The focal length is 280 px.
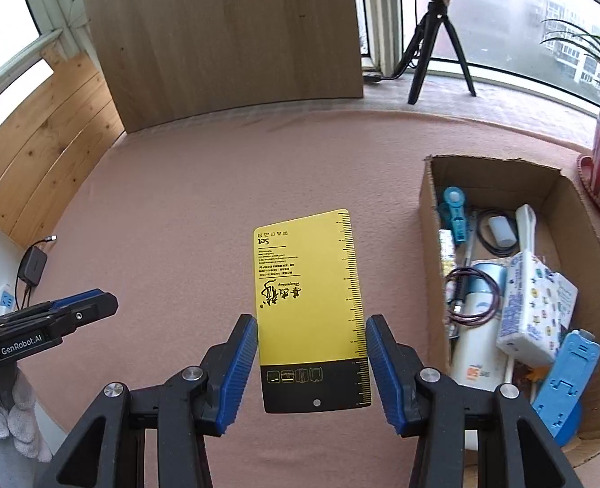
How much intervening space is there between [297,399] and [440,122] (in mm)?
390

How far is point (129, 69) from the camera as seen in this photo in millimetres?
414

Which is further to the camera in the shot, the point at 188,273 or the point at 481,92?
the point at 481,92

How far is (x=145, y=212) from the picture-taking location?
0.35m

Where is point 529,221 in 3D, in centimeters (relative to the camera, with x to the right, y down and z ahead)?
(22.0, -2.3, 19.8)

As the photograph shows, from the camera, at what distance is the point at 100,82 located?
0.47 meters

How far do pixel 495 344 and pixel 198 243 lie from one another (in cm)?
29.6

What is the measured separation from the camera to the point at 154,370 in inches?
8.68

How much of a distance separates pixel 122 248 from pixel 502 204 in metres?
0.46

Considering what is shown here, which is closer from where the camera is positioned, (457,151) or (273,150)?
(457,151)

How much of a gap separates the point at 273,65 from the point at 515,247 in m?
0.43

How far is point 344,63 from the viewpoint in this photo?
14.41 inches

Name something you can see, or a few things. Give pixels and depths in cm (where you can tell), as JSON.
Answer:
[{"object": "white patterned tissue pack", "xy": [533, 302], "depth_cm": 13.0}, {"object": "pink felt-covered table", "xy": [184, 208], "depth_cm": 33.2}, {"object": "white bottle", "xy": [477, 342], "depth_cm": 15.2}, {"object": "blue plastic stand", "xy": [567, 383]}, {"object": "open brown cardboard box", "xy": [428, 203]}]

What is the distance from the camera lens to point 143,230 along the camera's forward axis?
32.8cm

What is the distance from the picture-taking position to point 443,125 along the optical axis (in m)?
0.33

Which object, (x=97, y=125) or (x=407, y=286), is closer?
(x=407, y=286)

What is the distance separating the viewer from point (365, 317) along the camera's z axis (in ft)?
0.71

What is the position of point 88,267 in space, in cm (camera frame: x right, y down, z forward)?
(-31.0, 3.3, 31.8)
